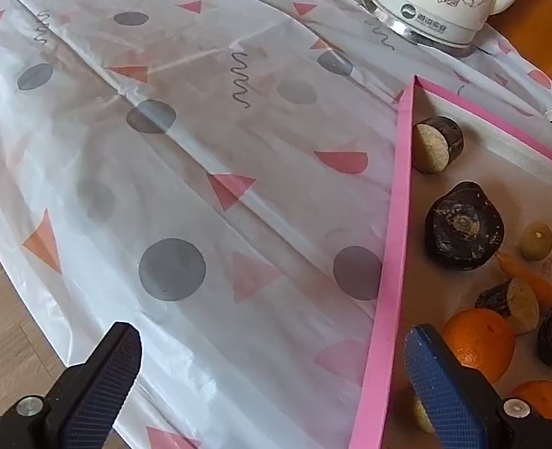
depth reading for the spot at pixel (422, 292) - 19.6 centimeters
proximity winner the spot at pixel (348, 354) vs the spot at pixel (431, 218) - the spot at pixel (348, 354)
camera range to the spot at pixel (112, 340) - 9.6 centimeters
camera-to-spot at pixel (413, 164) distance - 25.0 centimeters
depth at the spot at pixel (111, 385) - 8.7 centimeters
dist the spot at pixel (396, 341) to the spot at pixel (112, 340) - 10.6 centimeters
